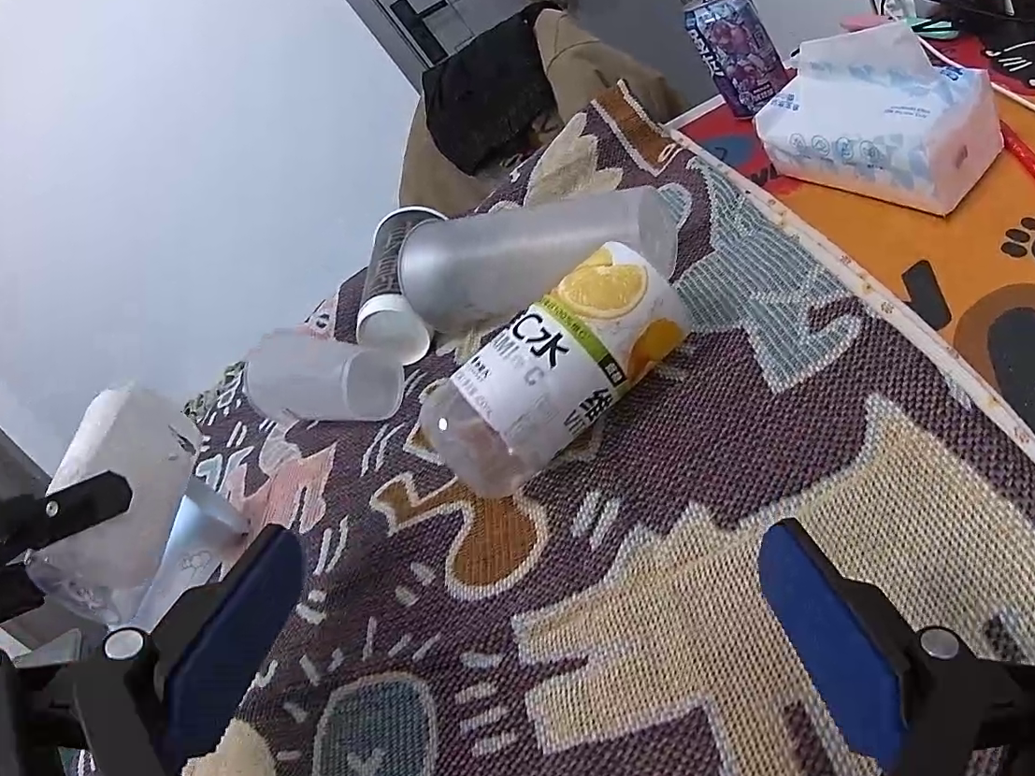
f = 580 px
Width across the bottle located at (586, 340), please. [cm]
6.1 cm.

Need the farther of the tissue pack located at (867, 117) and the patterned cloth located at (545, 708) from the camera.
The tissue pack.

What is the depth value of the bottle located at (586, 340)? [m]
0.256 m.

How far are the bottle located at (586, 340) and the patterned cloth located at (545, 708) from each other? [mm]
156 mm.

